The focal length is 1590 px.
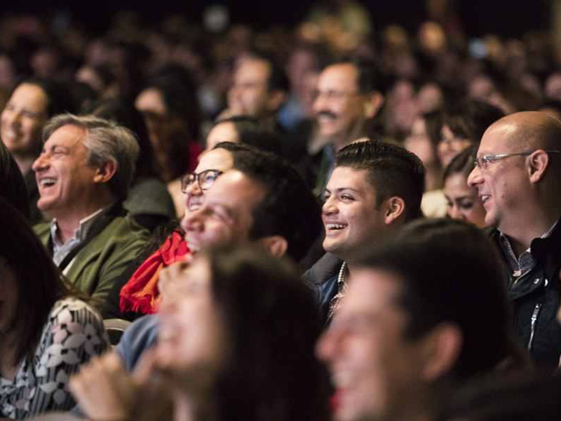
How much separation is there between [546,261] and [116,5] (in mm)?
23088

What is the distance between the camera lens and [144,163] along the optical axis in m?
7.79

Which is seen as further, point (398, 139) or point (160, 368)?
point (398, 139)

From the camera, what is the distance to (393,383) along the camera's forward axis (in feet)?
9.21

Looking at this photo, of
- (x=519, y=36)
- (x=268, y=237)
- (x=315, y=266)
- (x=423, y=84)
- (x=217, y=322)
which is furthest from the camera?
(x=519, y=36)

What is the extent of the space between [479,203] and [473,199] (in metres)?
0.03

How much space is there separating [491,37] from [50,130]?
1564 centimetres

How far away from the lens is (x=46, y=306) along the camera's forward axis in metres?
4.32

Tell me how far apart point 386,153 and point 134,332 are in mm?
1566

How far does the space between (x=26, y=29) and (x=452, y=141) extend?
14.1 m

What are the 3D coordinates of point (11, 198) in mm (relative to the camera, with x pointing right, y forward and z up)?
(-982, 5800, 45)

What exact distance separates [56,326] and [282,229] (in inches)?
25.7

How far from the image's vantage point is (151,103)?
1125 centimetres

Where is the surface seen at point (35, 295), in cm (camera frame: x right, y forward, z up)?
(-66, 430, -23)

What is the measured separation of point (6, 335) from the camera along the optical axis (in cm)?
440

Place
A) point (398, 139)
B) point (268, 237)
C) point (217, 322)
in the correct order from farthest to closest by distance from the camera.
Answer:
1. point (398, 139)
2. point (268, 237)
3. point (217, 322)

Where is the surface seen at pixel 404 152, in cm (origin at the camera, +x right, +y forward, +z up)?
(44, 557, 20)

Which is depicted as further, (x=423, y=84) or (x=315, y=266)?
(x=423, y=84)

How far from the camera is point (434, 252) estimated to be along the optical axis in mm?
3095

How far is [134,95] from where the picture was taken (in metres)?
13.4

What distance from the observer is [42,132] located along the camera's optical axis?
282 inches

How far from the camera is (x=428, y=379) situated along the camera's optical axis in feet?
9.41

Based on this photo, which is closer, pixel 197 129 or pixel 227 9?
pixel 197 129
